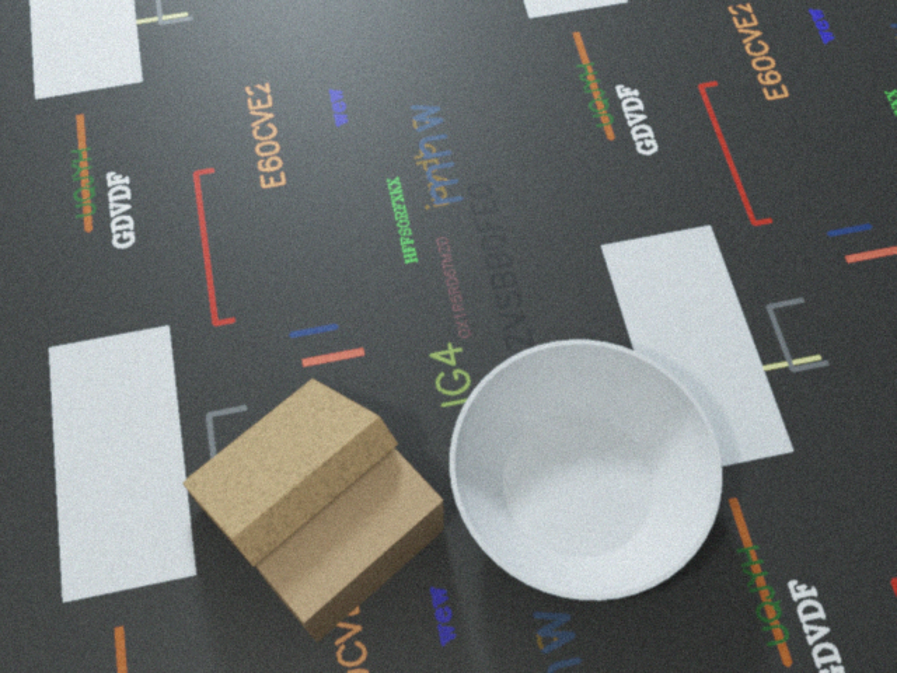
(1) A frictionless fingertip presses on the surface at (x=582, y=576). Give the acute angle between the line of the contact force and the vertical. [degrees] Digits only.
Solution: 49
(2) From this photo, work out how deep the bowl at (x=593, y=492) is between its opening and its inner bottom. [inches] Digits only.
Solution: 1.5
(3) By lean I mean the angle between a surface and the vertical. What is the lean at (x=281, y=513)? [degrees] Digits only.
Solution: 45
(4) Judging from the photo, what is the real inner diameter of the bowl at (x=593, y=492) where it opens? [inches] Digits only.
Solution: 5.8
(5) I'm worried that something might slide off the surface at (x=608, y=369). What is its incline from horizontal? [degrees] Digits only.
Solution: 55
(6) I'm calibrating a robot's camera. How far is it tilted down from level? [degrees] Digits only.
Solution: 65
